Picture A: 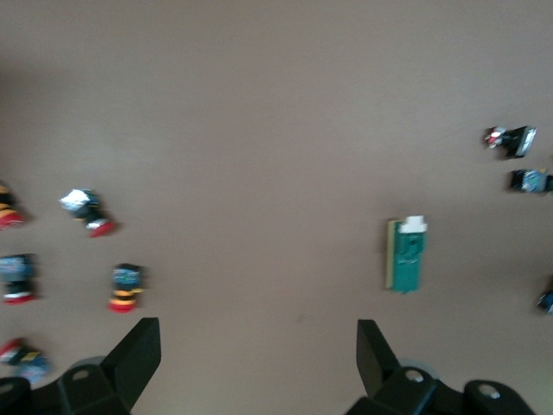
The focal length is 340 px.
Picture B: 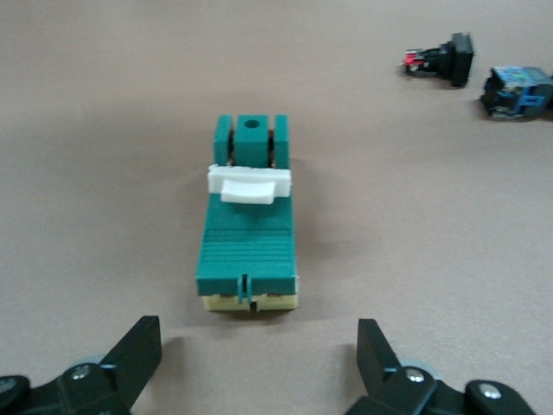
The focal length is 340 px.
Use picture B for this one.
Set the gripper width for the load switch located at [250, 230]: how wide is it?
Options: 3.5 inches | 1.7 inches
1.7 inches

